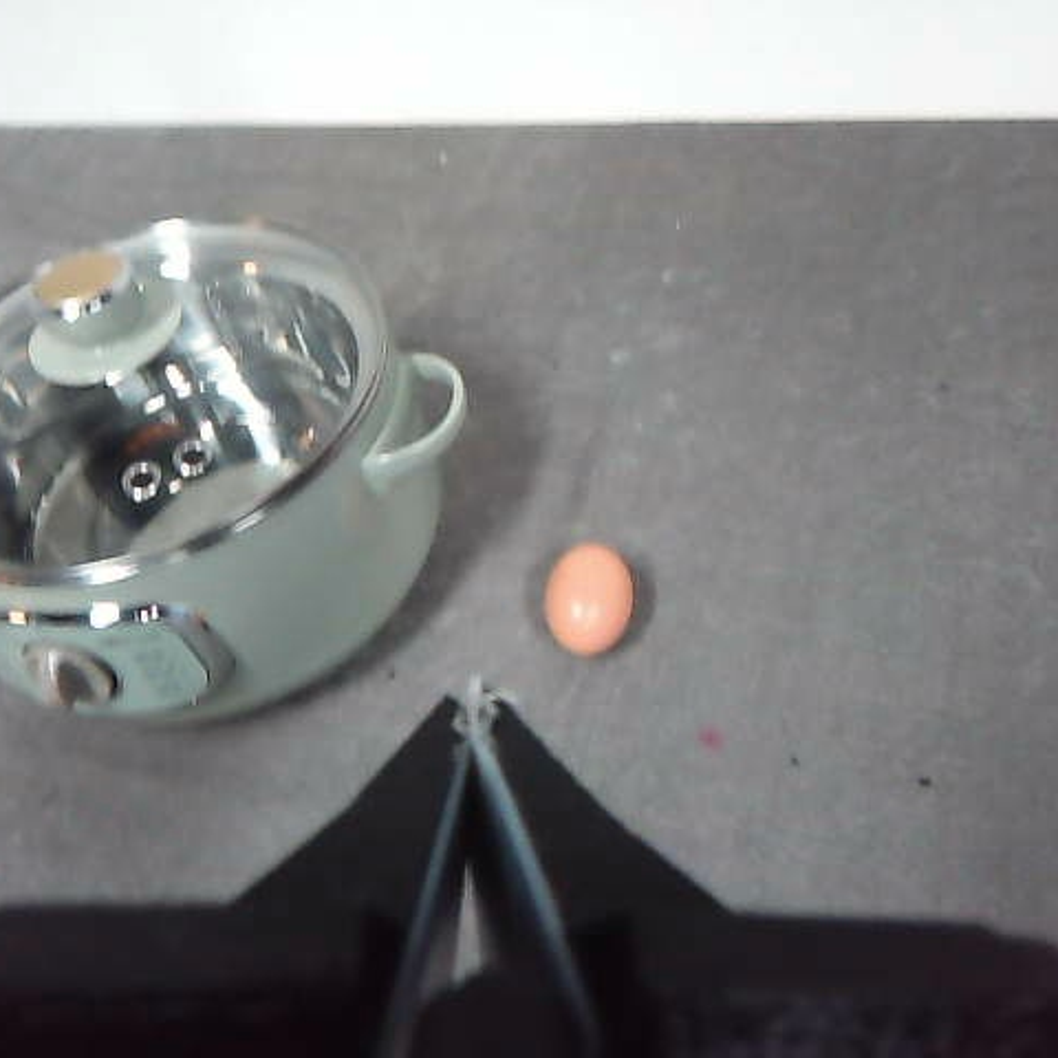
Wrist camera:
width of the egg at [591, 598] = 0.04 m.
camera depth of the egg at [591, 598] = 0.47 m.
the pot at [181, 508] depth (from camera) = 0.55 m.
